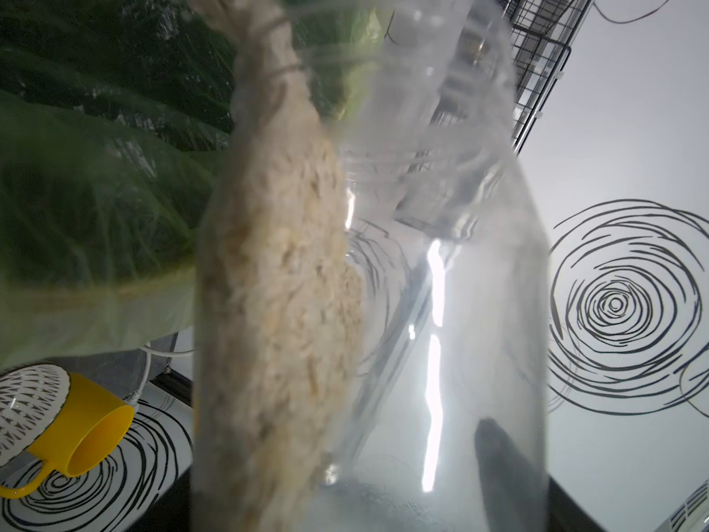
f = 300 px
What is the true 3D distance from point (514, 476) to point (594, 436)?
About 615 mm apart.

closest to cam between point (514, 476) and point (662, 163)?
Pretty sure it's point (514, 476).

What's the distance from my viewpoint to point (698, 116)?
Around 382 mm.

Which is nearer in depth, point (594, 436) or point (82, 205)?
Closer: point (82, 205)

